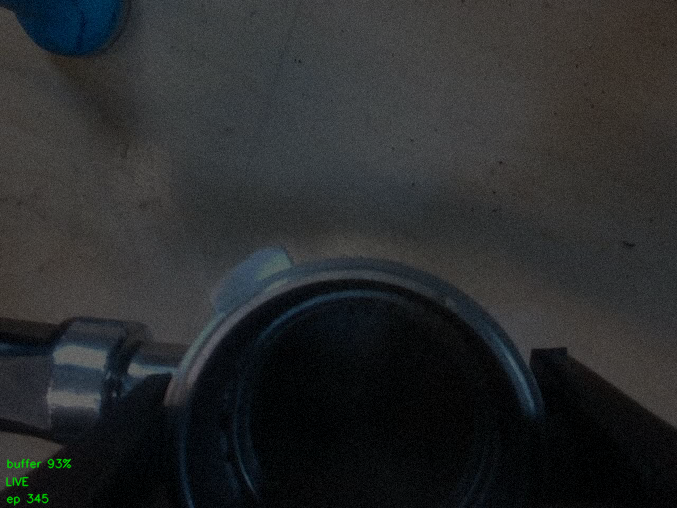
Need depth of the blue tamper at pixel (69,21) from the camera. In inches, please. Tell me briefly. Somewhere near 10.0 inches.
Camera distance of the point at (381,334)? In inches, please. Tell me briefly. The point at (381,334) sits about 4.6 inches away.
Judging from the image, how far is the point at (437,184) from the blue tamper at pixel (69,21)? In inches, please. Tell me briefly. Just about 6.1 inches.
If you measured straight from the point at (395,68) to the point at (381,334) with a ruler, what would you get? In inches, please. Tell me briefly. Around 6.0 inches.
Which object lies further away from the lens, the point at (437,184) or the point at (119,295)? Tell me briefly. The farther one is the point at (119,295).
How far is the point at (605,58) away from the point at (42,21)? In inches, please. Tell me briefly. The distance is about 8.2 inches.
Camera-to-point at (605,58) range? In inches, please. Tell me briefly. About 8.7 inches from the camera.
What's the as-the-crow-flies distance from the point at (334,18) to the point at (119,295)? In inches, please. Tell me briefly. About 5.9 inches, straight-line.
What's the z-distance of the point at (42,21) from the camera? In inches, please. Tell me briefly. Looks like 10.0 inches.
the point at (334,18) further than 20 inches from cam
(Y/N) N
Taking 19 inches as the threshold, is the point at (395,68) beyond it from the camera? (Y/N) N
